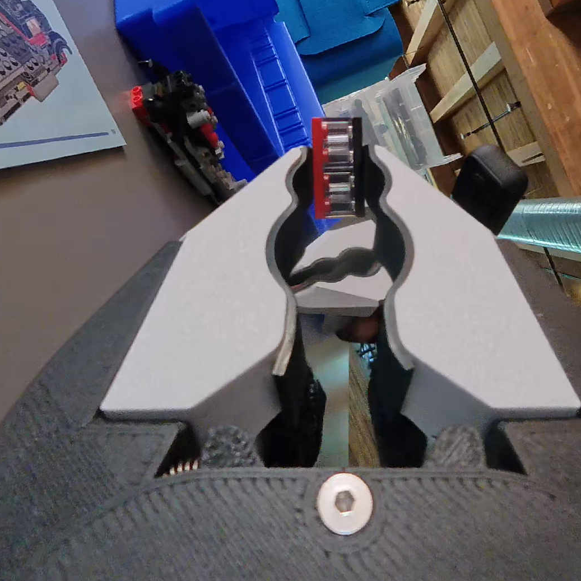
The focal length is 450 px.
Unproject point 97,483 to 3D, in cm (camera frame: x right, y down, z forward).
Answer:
(-2.3, 2.2, 6.5)

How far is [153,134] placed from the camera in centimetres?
25.5

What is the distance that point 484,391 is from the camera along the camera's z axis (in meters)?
0.067

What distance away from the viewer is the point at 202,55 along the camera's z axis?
26.0 centimetres

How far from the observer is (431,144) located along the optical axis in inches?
69.20

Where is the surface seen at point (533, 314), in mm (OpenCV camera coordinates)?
(43, 3, 76)

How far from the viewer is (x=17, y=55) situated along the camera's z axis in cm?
15.0

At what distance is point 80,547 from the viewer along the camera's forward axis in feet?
0.187

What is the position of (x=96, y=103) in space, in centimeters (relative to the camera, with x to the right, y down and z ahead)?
(-8.3, -8.4, 19.5)

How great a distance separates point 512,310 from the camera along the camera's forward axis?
77 millimetres

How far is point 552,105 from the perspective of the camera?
3334mm

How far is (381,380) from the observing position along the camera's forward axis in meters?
0.409
